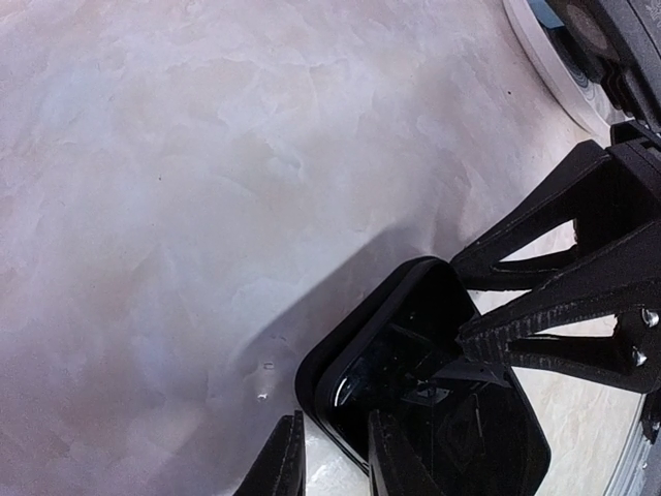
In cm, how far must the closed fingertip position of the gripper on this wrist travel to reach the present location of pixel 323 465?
3.2

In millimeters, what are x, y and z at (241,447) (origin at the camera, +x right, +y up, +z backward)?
(-29, -64, -102)

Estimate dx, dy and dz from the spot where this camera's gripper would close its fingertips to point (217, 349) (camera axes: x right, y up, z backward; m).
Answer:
(-0.036, 0.020, -0.011)

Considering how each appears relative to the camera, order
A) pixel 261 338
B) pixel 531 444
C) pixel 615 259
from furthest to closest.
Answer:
pixel 531 444 > pixel 261 338 > pixel 615 259

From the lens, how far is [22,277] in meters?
0.08

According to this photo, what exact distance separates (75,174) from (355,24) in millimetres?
139

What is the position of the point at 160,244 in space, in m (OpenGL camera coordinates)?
(-0.052, 0.001, -0.103)

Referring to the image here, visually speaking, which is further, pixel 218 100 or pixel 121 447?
pixel 218 100

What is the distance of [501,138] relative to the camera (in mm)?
187

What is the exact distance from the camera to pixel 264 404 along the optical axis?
10.9 cm

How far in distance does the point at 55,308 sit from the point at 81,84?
0.248 feet

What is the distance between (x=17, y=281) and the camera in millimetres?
80

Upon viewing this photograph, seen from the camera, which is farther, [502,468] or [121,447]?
[502,468]

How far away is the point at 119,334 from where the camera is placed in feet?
0.31

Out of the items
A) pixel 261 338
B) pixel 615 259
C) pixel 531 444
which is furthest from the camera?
pixel 531 444

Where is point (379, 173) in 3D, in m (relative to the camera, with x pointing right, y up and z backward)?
(0.019, 0.030, -0.143)

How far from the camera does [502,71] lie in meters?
0.21

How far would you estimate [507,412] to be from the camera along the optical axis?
0.13m

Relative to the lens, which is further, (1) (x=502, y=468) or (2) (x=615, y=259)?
(1) (x=502, y=468)

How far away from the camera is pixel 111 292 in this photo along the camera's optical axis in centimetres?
9.4

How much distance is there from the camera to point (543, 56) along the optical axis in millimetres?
213

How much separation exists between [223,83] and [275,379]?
0.10 meters

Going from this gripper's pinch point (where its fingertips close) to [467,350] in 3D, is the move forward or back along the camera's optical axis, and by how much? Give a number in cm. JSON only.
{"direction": "forward", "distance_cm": 2.2}

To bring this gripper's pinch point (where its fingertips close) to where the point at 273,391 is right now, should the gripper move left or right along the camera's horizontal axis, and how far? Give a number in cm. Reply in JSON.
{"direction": "left", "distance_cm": 2.0}

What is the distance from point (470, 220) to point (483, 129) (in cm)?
5.8

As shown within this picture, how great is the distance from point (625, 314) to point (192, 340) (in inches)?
5.64
